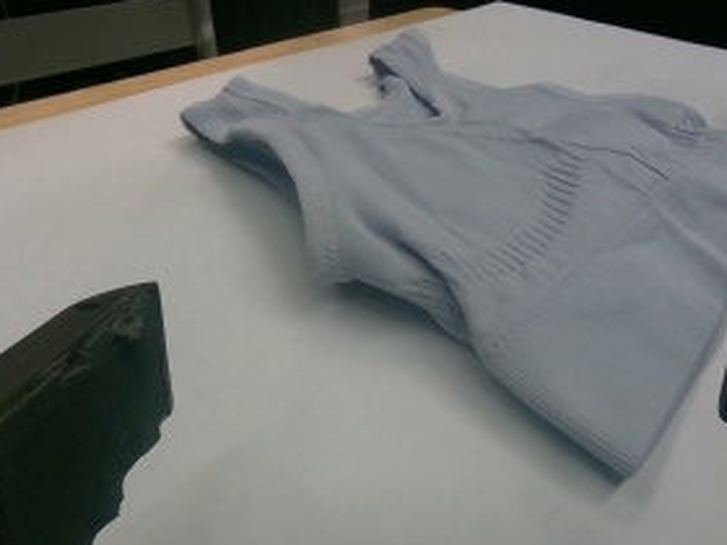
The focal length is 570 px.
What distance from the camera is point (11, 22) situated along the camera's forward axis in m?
1.504

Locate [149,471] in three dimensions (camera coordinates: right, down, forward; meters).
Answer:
(-0.067, 0.062, 0.177)

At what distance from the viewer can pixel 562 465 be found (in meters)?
0.177

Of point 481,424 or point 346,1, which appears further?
point 346,1

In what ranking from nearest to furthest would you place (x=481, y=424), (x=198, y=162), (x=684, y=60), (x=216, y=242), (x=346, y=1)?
(x=481, y=424), (x=216, y=242), (x=198, y=162), (x=684, y=60), (x=346, y=1)

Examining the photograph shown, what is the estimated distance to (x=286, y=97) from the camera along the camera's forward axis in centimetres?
34.5

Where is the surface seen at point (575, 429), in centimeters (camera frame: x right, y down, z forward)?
(6.6, 4.9, 17.1)

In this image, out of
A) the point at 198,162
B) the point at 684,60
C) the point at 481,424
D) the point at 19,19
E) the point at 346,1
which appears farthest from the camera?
the point at 346,1

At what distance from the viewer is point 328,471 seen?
17.7cm

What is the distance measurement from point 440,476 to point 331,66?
1.348 ft

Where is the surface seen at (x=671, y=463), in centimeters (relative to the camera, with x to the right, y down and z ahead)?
(10.1, 6.2, 17.7)

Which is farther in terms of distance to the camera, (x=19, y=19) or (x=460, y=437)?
(x=19, y=19)

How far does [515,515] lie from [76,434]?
0.135 metres

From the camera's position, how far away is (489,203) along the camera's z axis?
25.1 centimetres

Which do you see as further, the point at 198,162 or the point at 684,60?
the point at 684,60

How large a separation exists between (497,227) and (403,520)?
0.127m

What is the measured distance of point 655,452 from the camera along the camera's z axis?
181mm

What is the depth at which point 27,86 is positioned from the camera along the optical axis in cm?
168.1

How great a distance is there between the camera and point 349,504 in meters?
0.168

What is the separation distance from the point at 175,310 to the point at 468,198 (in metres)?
0.136

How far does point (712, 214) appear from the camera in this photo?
10.23 inches

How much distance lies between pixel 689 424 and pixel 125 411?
0.187 metres

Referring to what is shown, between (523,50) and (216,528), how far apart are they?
0.516 m
